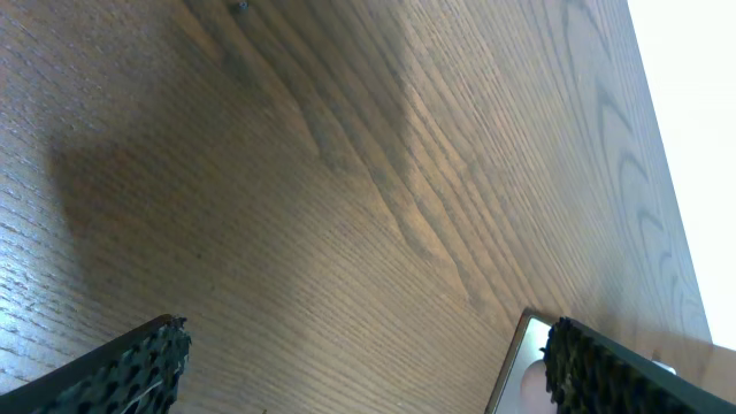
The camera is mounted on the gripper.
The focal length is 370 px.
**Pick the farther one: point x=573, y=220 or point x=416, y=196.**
Point x=573, y=220.

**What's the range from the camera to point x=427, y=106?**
Around 22.6 cm.

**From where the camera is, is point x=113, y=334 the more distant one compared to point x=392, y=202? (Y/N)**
N

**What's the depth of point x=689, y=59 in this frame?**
39.2 cm or so.

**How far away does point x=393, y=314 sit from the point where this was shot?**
The depth is 23.0 cm.

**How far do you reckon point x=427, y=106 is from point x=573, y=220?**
~22.2 cm

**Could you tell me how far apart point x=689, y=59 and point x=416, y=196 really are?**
Around 38.0 cm, point to point.

